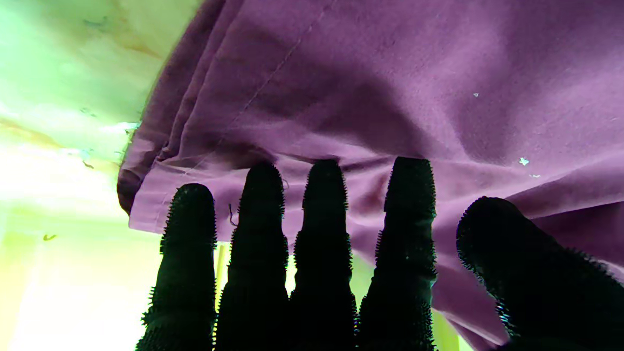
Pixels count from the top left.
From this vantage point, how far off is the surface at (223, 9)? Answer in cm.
~6.2 cm
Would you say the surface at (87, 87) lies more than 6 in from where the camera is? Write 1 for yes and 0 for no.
0
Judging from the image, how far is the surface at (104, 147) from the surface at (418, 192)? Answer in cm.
~13.2 cm
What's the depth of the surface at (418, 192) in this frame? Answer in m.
~0.105 m
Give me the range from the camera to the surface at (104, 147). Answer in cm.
~12.9 cm
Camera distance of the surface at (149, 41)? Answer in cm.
~7.1 cm
